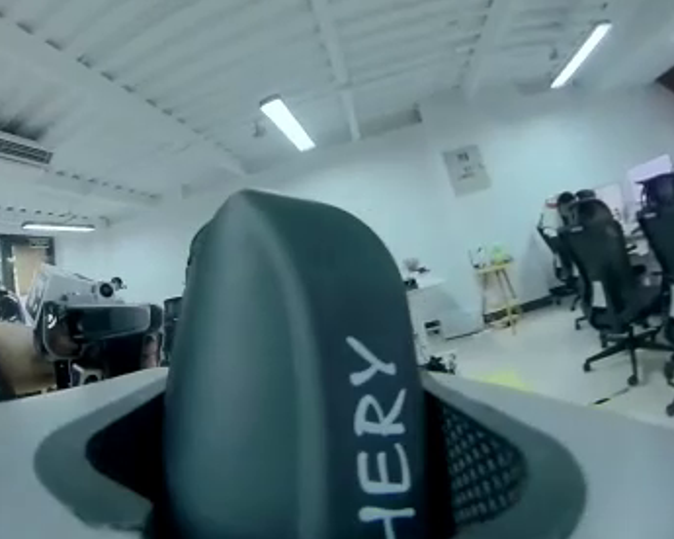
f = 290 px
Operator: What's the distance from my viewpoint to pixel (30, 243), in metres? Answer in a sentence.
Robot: The depth of pixel (30, 243) is 3.54 meters.
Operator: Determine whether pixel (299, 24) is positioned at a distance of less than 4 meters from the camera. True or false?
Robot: true
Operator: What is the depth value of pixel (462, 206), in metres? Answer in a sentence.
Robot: From where the picture was taken, pixel (462, 206) is about 3.48 meters away.
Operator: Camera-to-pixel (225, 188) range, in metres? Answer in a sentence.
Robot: The z-distance from the camera to pixel (225, 188) is 4.20 meters.
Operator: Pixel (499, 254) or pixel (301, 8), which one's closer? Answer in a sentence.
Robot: From the camera's viewpoint, the closer of pixel (301, 8) and pixel (499, 254) is pixel (301, 8).
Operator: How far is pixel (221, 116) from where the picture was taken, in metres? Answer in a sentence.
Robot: Pixel (221, 116) appears at a camera distance of 2.70 meters.
